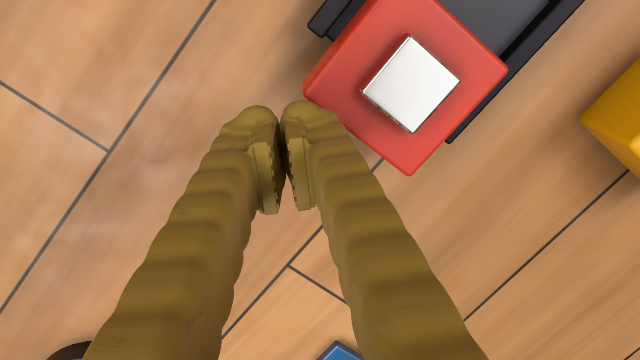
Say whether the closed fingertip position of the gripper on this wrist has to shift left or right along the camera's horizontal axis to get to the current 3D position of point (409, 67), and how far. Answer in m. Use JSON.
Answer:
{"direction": "right", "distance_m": 0.060}

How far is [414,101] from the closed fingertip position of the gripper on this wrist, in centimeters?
6.8

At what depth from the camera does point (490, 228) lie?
1.142ft

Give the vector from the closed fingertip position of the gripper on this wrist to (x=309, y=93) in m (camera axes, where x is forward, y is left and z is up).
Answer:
(0.013, -0.012, 0.028)

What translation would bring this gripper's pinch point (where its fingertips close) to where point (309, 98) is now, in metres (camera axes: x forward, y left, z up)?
(0.014, -0.012, 0.026)

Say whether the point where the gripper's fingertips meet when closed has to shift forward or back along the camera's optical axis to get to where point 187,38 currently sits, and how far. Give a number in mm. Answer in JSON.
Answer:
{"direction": "forward", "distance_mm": 51}

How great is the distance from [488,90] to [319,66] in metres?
0.09

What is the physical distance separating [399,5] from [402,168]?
8.3 cm

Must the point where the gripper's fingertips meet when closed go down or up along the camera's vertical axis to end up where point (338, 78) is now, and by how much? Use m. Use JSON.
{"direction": "up", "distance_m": 0.035}

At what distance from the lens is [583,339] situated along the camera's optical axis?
1.298ft

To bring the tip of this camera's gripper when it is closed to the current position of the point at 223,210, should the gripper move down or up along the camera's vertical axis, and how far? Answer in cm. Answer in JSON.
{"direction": "down", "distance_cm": 2.4}

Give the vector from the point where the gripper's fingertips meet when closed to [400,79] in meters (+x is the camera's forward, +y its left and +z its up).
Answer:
(0.003, -0.056, 0.033)

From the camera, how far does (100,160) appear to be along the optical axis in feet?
1.02

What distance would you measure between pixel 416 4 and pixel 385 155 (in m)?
0.08

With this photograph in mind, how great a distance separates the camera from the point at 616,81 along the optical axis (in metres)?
0.31

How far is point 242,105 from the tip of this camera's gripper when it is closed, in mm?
81

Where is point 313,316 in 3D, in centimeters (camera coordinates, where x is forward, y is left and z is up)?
(36.9, 0.5, -10.2)

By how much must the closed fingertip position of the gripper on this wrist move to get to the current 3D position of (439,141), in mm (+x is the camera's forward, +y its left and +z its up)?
(28, -81, 5)

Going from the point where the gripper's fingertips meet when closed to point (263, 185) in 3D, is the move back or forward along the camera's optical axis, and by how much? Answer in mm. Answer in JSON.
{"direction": "back", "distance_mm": 32}

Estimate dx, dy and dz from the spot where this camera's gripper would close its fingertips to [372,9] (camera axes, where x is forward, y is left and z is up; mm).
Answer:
(-1, -42, 65)
